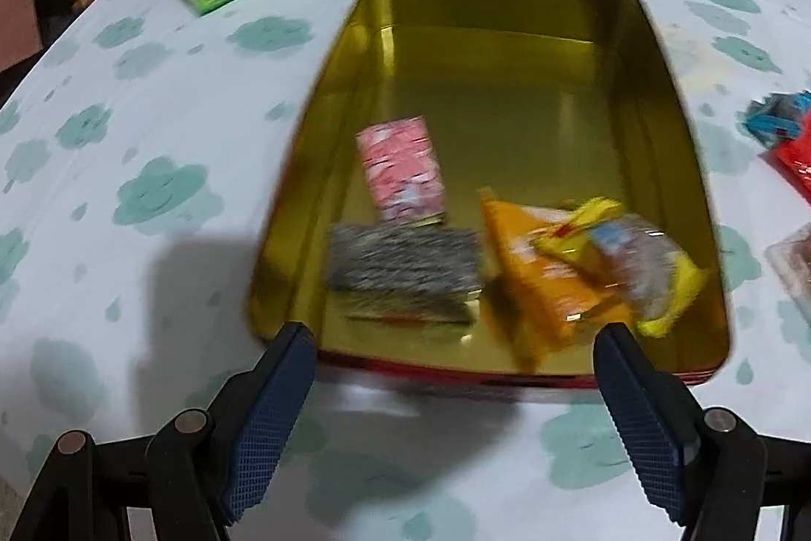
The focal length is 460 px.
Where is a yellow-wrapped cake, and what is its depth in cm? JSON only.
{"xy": [634, 266], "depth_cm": 15.2}
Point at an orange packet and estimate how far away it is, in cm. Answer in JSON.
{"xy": [546, 277], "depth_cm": 16.7}
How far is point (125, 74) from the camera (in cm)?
28.3
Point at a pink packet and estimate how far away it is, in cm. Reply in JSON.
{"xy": [402, 168], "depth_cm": 20.1}
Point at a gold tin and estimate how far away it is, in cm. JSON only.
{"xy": [509, 12], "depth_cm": 27.8}
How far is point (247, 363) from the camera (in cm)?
17.7
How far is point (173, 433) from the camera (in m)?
0.064
